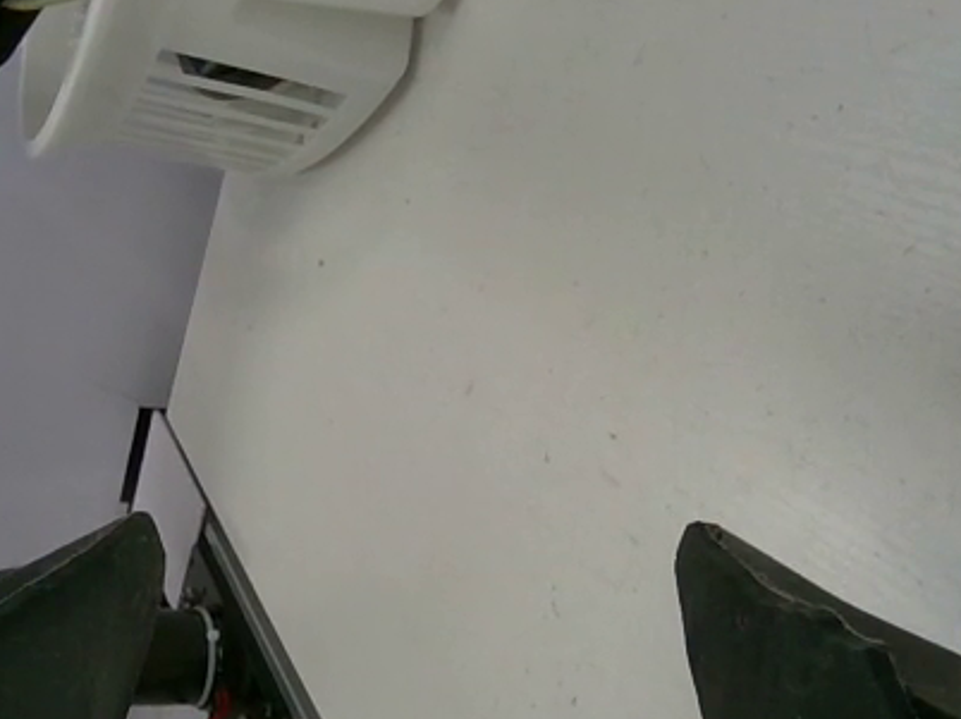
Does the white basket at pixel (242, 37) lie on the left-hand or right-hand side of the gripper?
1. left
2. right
1. left
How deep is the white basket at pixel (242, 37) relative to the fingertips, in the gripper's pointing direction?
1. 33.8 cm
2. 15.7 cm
1. 33.8 cm
